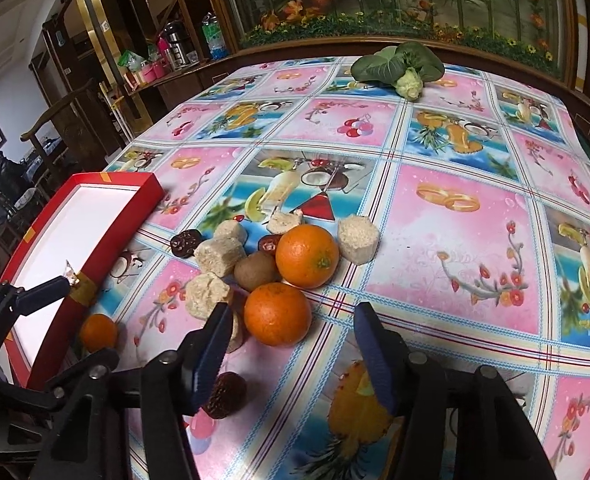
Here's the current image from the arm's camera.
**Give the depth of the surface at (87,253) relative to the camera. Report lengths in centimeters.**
21.2

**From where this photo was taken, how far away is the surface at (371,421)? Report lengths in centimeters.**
9.6

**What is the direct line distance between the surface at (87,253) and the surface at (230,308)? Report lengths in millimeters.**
221

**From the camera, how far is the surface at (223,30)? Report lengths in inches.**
40.6

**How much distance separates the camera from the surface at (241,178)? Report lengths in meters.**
0.238

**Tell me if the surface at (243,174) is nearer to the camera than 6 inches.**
no

